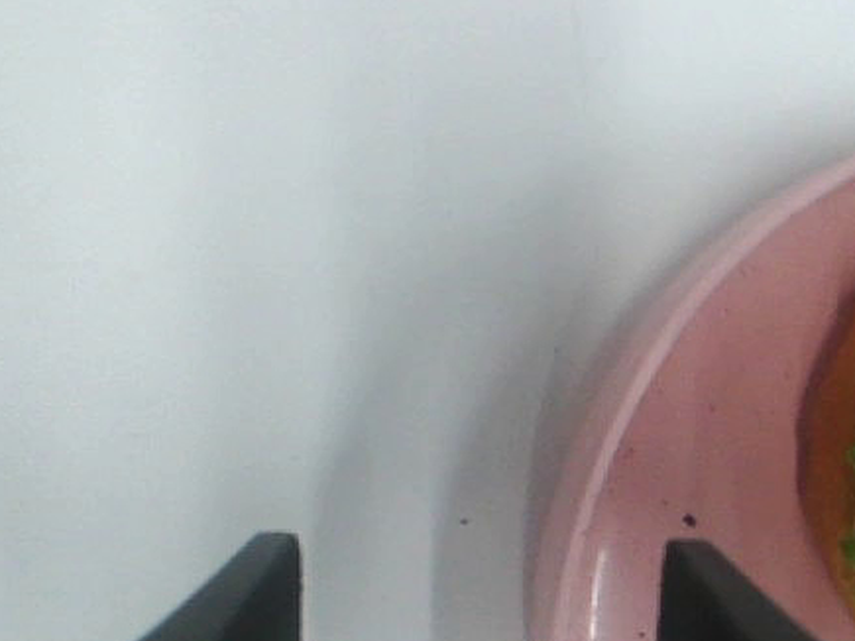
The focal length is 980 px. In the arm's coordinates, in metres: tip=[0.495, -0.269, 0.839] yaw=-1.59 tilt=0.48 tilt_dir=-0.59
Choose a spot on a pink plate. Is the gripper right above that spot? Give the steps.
Pink plate: at (690, 427)
Spot straight below the gripper: (379, 523)
Error right in the picture ≈ 0.065 m
Error up in the picture ≈ 0.018 m
Picture right, in the arm's axes = (cos(yaw), sin(yaw)) = (cos(-1.59), sin(-1.59)) = (-0.019, -1.000)
Picture up, in the arm's axes = (-sin(yaw), cos(yaw)) = (1.000, -0.019)
Move = error right × picture right + error up × picture up = 0.065 × (-0.019, -1.000) + 0.018 × (1.000, -0.019) = (0.017, -0.065) m
Target = tip + move = (0.495, -0.269) + (0.017, -0.065) = (0.512, -0.334) m
Length of the move = √(0.017² + (-0.065)²) = 0.067 m
Lined up (within 0.02 m)? 0.067 ≥ 0.02, so no
